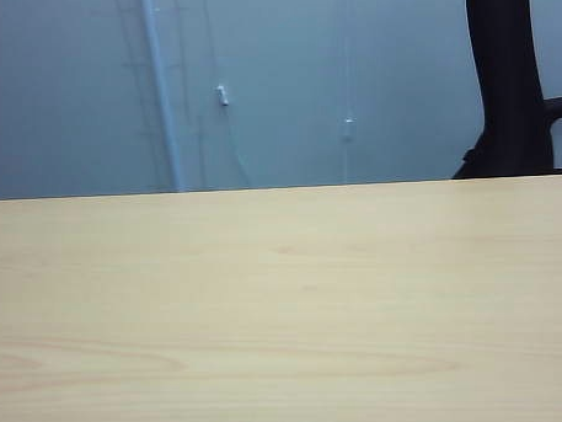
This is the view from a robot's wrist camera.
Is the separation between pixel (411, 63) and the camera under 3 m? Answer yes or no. yes
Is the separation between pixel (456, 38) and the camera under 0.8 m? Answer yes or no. no
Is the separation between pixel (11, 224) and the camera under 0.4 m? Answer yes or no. no
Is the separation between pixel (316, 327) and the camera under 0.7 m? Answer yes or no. yes
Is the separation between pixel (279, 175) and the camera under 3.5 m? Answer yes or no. yes
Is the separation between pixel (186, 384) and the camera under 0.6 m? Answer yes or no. yes
